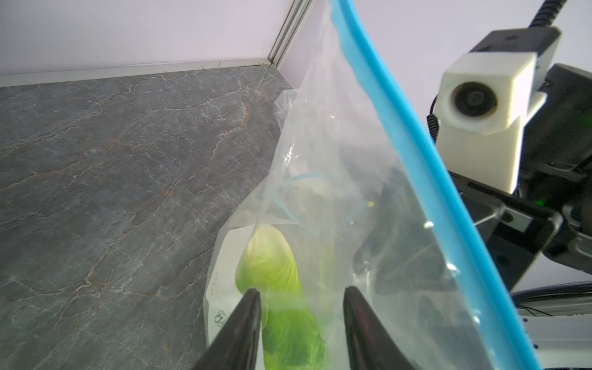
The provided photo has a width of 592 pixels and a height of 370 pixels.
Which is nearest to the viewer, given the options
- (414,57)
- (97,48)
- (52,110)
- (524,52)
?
(524,52)

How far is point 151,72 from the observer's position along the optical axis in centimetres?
38.6

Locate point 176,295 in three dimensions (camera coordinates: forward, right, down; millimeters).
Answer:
(254, -150, 130)

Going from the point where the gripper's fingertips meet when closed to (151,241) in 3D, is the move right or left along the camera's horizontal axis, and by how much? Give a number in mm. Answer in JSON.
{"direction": "left", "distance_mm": 189}

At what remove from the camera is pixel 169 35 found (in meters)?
0.41

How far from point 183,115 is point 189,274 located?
0.859ft

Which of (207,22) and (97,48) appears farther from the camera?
(207,22)

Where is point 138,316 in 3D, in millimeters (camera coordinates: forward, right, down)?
(228, -176, 138)

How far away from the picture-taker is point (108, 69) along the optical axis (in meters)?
0.34

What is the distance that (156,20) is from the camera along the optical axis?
14.68 inches

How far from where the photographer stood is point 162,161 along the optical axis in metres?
0.32

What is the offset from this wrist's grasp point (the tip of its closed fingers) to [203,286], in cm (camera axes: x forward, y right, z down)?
(18.0, -12.6, 7.9)

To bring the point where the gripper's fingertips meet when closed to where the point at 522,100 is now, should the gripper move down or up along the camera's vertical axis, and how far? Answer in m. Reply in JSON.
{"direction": "up", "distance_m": 0.084}

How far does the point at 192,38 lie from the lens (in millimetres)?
447

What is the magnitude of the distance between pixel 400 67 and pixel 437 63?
0.273ft

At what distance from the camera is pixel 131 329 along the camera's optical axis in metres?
0.22

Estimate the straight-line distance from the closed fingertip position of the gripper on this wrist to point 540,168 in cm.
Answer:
17.3

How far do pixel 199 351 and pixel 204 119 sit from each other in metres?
0.35

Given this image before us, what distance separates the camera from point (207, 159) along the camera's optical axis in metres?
0.37

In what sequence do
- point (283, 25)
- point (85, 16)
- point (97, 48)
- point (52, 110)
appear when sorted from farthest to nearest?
point (283, 25) > point (97, 48) > point (85, 16) > point (52, 110)

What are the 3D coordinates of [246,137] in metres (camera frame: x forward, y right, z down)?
(0.443, -0.111, -0.089)

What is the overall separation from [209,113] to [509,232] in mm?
452

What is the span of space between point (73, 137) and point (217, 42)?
0.36 meters

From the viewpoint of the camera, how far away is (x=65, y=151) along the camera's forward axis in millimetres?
260

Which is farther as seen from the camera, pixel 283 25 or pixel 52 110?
pixel 283 25

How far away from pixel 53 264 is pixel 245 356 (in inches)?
10.66

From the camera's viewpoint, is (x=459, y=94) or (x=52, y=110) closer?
(x=459, y=94)
